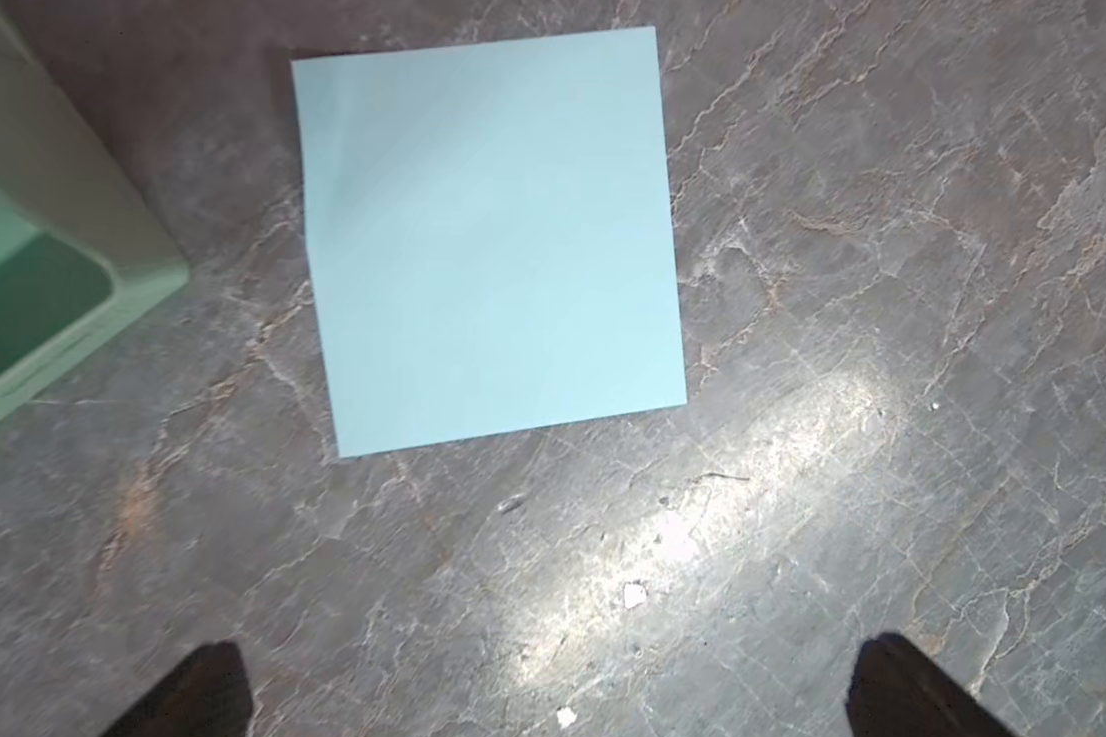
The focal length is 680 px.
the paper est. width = 0.118 m
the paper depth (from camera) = 0.218 m
